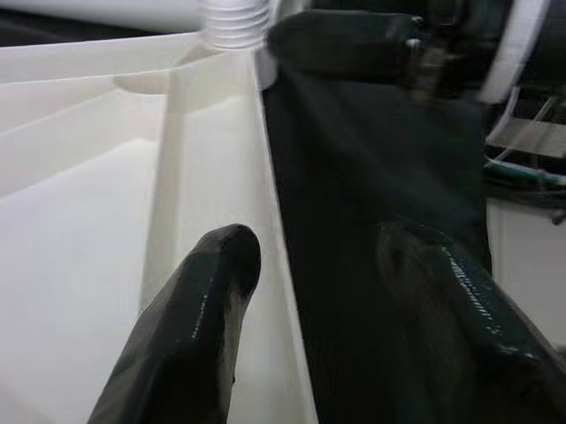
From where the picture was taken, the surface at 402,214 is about 195 millimeters away.
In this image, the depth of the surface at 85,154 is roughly 214 millimeters.
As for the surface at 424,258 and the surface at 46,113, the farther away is the surface at 46,113.
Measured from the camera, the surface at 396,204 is 200 millimeters away.
